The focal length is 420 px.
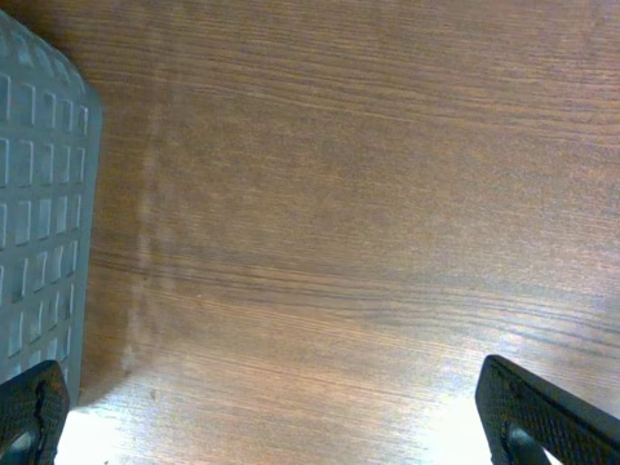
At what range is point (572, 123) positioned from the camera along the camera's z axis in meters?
0.340

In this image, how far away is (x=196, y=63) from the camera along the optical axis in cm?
34.9

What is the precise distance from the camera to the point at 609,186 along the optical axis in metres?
0.344

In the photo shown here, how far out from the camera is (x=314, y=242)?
1.182 feet

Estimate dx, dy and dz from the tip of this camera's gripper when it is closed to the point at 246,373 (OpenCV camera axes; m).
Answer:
(-0.050, 0.094, 0.282)

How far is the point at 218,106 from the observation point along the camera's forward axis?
1.154 feet

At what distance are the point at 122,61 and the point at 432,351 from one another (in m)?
0.366

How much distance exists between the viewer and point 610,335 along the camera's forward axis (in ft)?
1.170

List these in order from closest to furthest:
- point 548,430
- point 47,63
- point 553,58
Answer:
1. point 548,430
2. point 47,63
3. point 553,58

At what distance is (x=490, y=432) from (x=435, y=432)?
12.46 inches

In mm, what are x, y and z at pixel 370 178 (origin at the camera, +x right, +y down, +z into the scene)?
(49, -44, 353)

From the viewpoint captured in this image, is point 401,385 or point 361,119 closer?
point 361,119

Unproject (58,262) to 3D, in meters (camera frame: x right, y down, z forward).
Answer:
(-0.188, 0.023, 0.298)

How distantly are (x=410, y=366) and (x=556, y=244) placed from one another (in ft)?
0.505

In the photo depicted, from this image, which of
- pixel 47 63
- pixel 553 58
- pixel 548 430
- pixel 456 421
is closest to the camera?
pixel 548 430

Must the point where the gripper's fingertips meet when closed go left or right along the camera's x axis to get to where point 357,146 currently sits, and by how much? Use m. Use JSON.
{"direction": "right", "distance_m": 0.047}

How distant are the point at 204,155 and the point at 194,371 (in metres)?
0.197

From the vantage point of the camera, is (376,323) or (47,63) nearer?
(47,63)

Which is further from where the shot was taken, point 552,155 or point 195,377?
point 195,377

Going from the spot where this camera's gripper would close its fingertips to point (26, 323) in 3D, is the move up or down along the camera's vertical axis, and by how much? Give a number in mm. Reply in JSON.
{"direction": "down", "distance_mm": 27}

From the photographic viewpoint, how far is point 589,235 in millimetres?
349

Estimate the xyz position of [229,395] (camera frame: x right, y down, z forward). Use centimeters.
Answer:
(-7.5, 15.0, 38.0)

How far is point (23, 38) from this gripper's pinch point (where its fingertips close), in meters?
0.272

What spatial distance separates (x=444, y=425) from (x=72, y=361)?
335 mm

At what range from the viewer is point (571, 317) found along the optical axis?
357 millimetres

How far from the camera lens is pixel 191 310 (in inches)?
14.68

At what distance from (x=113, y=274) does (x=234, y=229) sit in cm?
12.3
